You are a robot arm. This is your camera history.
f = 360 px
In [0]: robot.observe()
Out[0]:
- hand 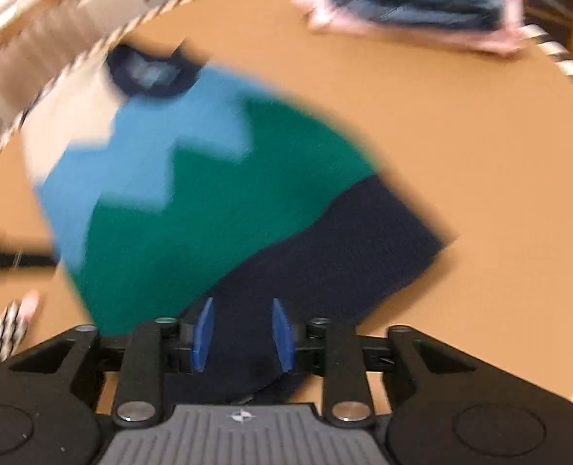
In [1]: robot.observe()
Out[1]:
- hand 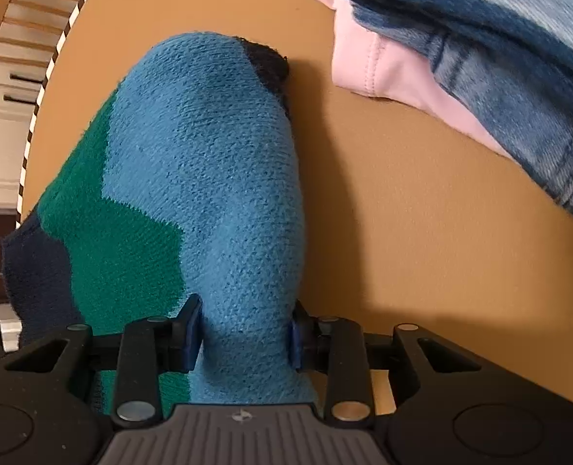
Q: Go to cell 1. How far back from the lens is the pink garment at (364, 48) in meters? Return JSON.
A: {"result_m": 0.119}
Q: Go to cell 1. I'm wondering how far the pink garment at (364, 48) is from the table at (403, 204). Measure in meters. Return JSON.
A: {"result_m": 0.060}
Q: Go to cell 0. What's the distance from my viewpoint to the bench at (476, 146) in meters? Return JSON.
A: {"result_m": 0.298}
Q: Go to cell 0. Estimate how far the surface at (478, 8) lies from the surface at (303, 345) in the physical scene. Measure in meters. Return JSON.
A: {"result_m": 0.424}
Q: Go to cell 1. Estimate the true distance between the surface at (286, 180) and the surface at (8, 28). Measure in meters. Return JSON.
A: {"result_m": 1.022}
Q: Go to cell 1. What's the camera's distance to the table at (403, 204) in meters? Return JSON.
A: {"result_m": 0.133}
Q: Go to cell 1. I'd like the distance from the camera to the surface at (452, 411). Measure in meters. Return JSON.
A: {"result_m": 0.057}
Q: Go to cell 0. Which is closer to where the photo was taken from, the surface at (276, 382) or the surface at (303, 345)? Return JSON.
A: {"result": "surface at (303, 345)"}
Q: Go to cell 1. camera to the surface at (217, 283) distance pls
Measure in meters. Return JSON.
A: {"result_m": 0.118}
